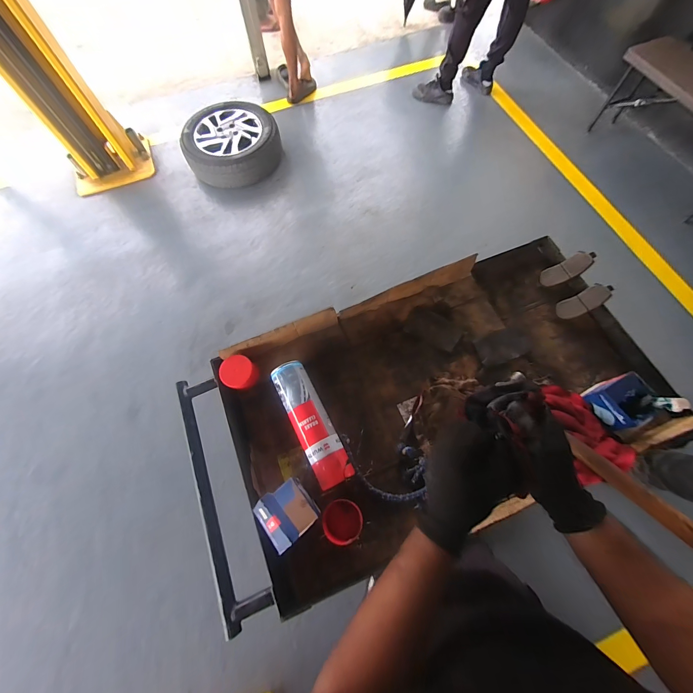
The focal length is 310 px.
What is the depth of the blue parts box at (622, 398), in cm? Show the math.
Endpoints: (607, 380), (644, 426)
Actual size ≈ 10.8 cm
Size in the image = √((644 - 607)² + (426 - 380)²) = 59 px
Distance from the camera = focal length · actual size / size in the image = 310 · 10.8 / 59 = 56.7 cm
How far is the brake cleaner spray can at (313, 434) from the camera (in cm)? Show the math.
Endpoints: (282, 364), (339, 484)
Actual size ≈ 24.9 cm
Size in the image = √((339 - 282)² + (484 - 364)²) = 133 px
Distance from the camera = focal length · actual size / size in the image = 310 · 24.9 / 133 = 58.0 cm
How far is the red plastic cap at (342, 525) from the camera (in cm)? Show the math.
Endpoints: (342, 498), (342, 546)
Actual size ≈ 8.3 cm
Size in the image = 546 - 498 = 48 px
Distance from the camera = focal length · actual size / size in the image = 310 · 8.3 / 48 = 53.6 cm
